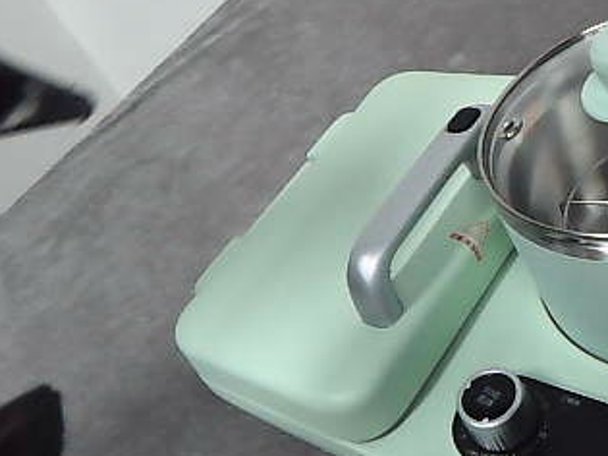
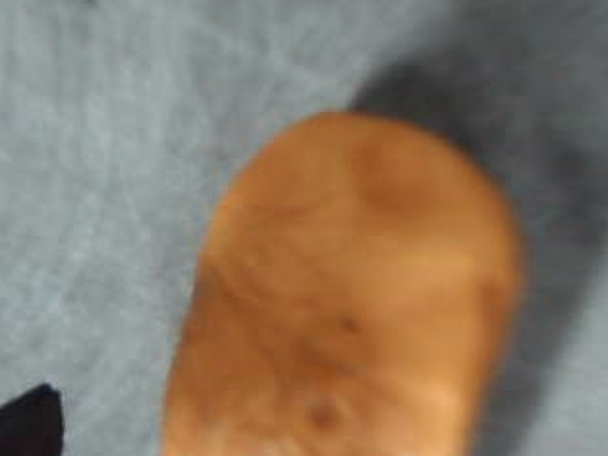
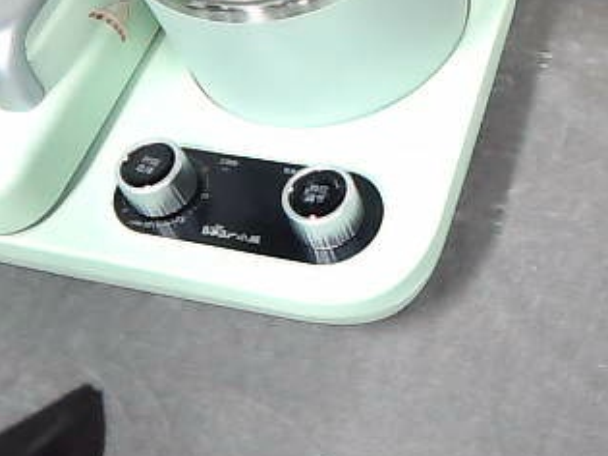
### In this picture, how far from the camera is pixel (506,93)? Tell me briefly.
Pixel (506,93) is at a depth of 481 mm.

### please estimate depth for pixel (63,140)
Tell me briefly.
Pixel (63,140) is at a depth of 437 mm.

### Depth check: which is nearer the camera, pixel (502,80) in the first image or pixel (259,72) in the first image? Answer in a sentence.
From the camera's viewpoint, the closer of pixel (502,80) in the first image and pixel (259,72) in the first image is pixel (502,80) in the first image.

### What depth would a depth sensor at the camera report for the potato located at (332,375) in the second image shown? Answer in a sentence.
The distance between the lens and the potato located at (332,375) in the second image shown is 125 mm.

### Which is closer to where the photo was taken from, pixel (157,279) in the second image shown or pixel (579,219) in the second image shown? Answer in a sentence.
Between pixel (157,279) in the second image shown and pixel (579,219) in the second image shown, the one more in the foreground is pixel (579,219) in the second image shown.

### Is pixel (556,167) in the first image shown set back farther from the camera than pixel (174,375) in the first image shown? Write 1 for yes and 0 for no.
0

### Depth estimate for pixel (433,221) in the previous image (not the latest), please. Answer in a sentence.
Pixel (433,221) in the previous image (not the latest) is at a depth of 126 mm.

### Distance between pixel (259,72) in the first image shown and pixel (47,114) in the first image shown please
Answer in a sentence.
The segment joining pixel (259,72) in the first image shown and pixel (47,114) in the first image shown has a length of 570 mm.

